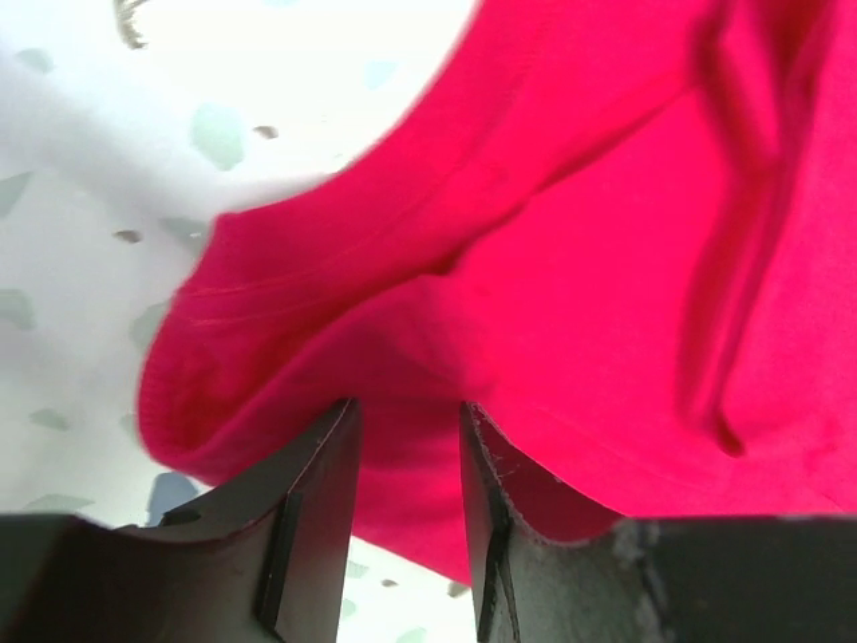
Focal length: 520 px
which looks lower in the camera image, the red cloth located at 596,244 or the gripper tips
the gripper tips

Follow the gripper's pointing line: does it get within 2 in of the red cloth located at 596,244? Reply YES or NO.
NO

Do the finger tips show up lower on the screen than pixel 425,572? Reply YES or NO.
NO

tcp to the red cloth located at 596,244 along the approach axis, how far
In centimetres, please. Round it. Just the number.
4

